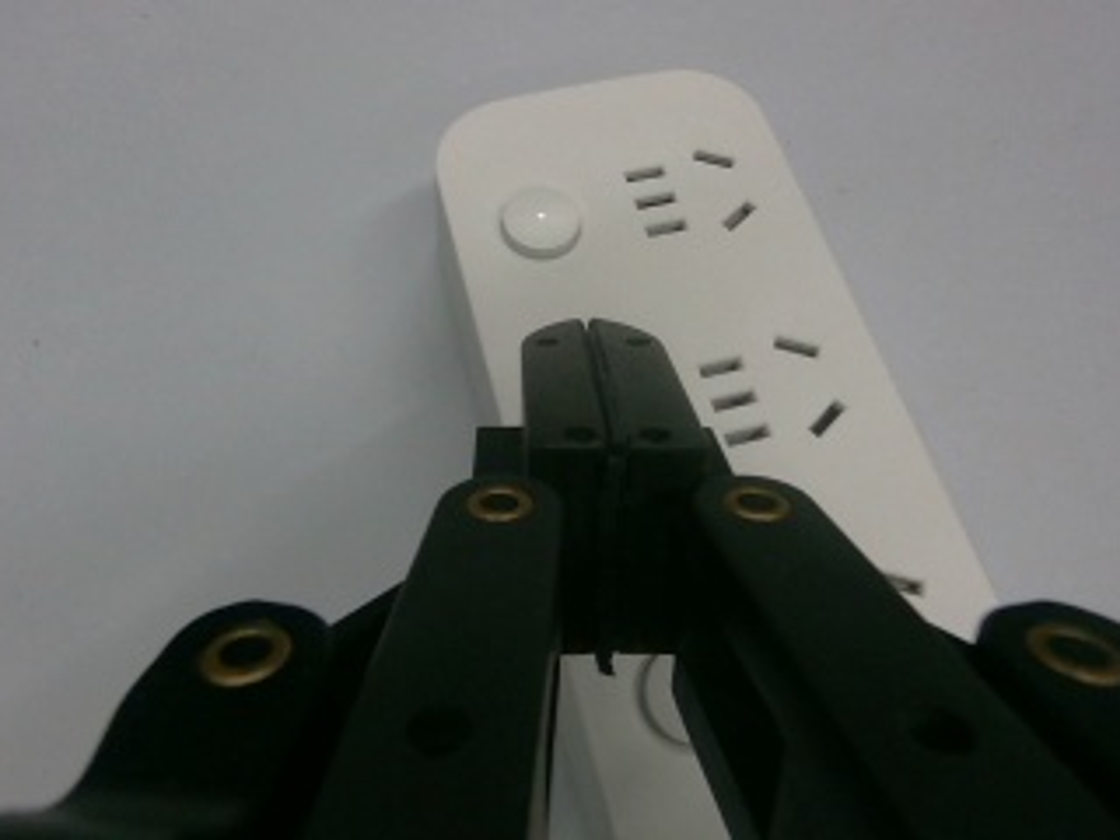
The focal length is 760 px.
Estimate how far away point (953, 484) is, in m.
0.157
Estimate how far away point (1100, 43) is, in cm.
20.7
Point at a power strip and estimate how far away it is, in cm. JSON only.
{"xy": [628, 211], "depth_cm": 14.3}
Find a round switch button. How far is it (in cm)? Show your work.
Location: (540, 218)
Edges: (502, 222), (579, 222)
Size in pixels = 579 - 502 = 77 px
True size ≈ 1.4 cm
Distance from the camera = focal length × true size / size in pixels = 760 × 1.4 / 77 = 13.8 cm
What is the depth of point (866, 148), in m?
0.191
